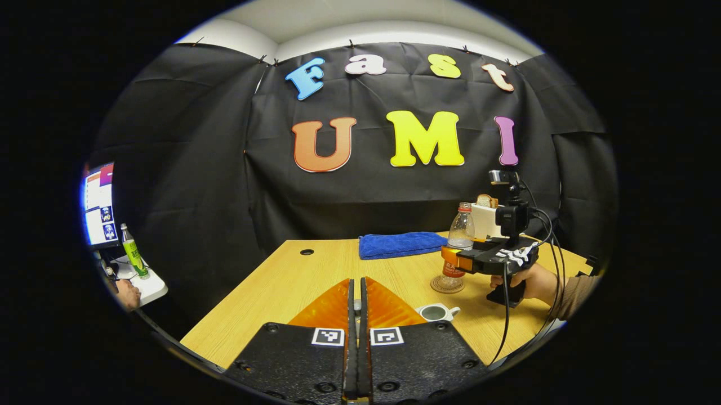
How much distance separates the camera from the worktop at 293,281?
approximately 0.429 m

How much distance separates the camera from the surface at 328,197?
approximately 0.769 m

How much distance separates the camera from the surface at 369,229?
approximately 0.776 m

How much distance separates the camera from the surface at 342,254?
approximately 0.616 m

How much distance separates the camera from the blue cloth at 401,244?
approximately 0.596 m

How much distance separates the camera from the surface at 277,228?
approximately 0.819 m

